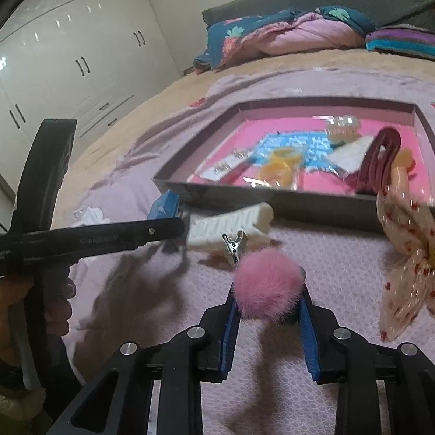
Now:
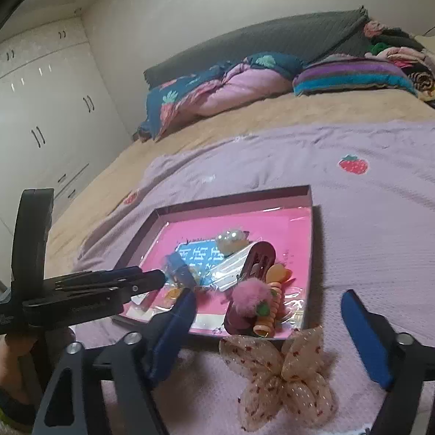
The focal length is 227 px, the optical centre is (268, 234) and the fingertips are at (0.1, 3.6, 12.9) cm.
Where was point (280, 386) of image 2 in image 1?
[431, 272]
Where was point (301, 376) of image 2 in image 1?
out of view
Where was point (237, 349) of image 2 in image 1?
[394, 211]
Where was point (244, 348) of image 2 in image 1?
[408, 207]
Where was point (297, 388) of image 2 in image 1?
out of view
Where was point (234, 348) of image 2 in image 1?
[391, 209]
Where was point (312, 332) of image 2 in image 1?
out of view
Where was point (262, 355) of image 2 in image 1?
[423, 221]
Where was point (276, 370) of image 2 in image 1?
out of view
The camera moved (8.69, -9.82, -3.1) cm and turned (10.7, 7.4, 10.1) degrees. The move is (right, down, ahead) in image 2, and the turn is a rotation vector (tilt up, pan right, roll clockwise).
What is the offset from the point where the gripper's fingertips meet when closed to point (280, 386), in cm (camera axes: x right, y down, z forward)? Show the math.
Match in image 1: (431, 272)
Lens distortion: too large to triangulate
Depth: about 15.7 cm
Right of the camera: about 1.0 cm
Down from the camera: about 12.7 cm
From the fingertips = (right, down, depth) - fingertips = (1.0, 12.7, 15.7) - (0.1, 3.6, 12.9) = (0.9, 9.1, 2.8) cm
Between the fingers? no
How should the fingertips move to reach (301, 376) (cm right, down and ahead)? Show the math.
Match in image 1: out of view, so can't triangulate
Depth: about 14.8 cm
Right of the camera: about 2.6 cm
Down from the camera: about 11.0 cm
From the fingertips = (right, down, depth) - fingertips = (2.6, 11.0, 14.8) - (0.1, 3.6, 12.9) = (2.5, 7.4, 1.9) cm
Between the fingers? no
